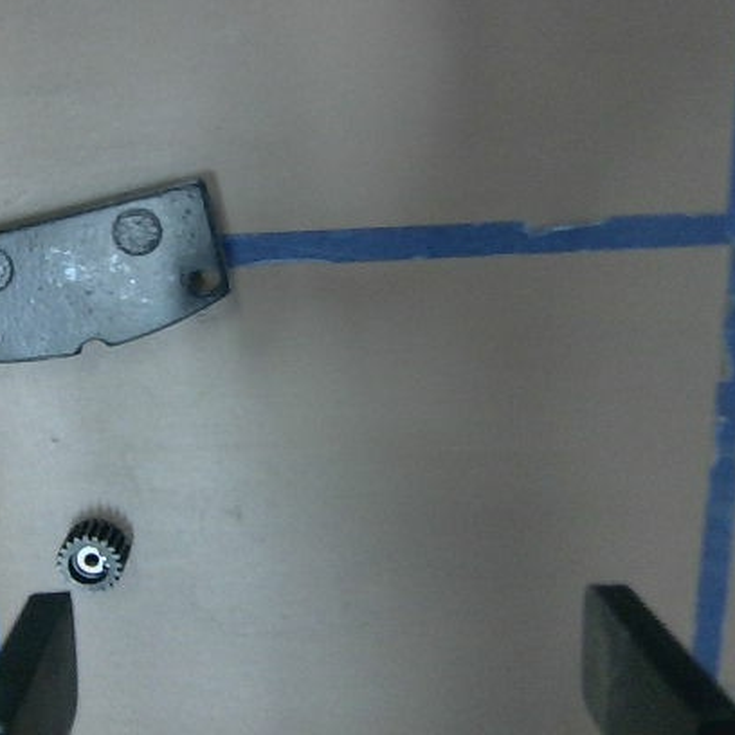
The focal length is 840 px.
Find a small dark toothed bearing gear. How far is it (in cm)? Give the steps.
Pixel: (96, 546)
Edge pixels: (79, 584), (110, 522)
Size in pixels = √((110 - 79)² + (584 - 522)²) = 69 px
Real size ≈ 2.2 cm
Distance from the camera = focal length · real size / size in pixels = 840 · 2.2 / 69 = 26.8 cm
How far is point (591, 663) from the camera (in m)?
0.142
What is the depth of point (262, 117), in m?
0.240
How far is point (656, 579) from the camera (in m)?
0.269
